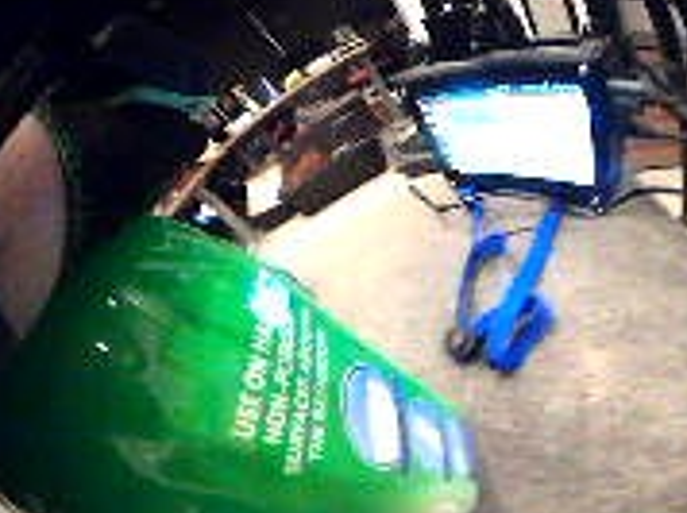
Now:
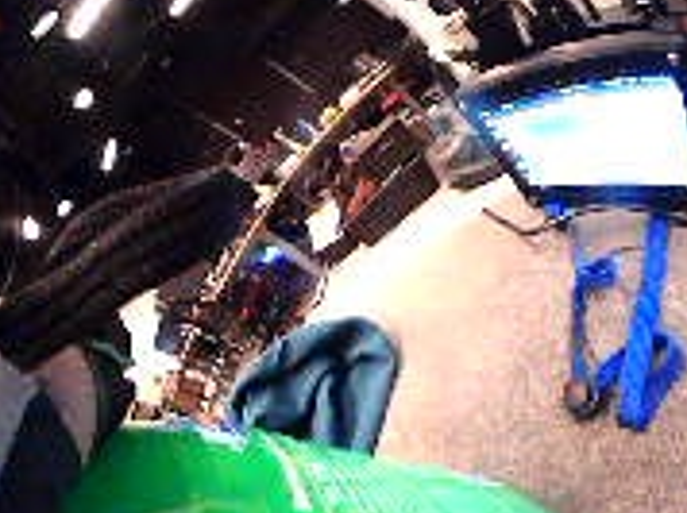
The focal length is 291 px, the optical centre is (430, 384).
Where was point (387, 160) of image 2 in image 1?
[340, 134]
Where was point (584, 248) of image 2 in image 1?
[486, 226]
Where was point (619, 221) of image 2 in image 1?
[522, 208]
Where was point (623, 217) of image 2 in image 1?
[526, 205]
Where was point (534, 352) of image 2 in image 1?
[427, 308]
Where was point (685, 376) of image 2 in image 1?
[552, 332]
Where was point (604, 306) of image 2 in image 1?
[490, 272]
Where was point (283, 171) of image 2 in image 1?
[234, 129]
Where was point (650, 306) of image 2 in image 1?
[529, 274]
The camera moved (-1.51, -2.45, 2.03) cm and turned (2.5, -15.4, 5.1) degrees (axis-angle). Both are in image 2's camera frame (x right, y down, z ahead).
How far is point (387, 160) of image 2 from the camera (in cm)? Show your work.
In image 1: (340, 134)
Lens distortion: too large to triangulate
Depth by eye ≈ 128.4 cm
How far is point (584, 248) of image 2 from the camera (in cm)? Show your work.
In image 1: (486, 226)
Lens distortion: too large to triangulate
Depth by eye ≈ 15.5 cm
